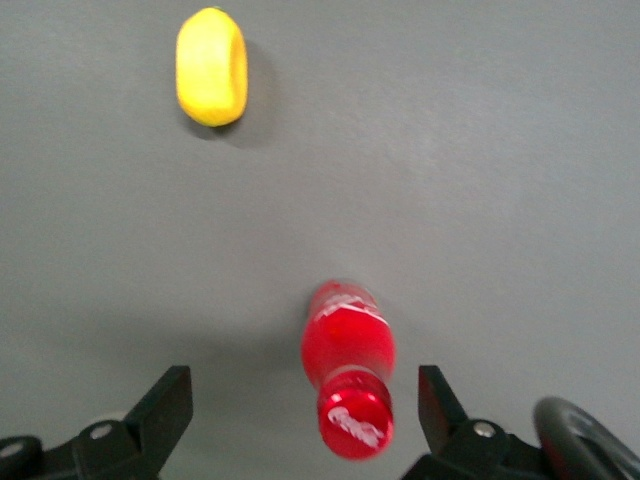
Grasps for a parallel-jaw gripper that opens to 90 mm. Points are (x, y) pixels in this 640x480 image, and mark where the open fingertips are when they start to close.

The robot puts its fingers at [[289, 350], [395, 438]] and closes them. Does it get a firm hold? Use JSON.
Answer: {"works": true}

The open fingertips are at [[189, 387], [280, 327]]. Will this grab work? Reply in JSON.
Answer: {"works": false, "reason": "misses"}

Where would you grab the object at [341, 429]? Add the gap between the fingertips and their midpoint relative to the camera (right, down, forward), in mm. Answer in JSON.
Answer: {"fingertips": [[297, 421], [404, 350]], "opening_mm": 54, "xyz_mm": [11, 62, 162]}

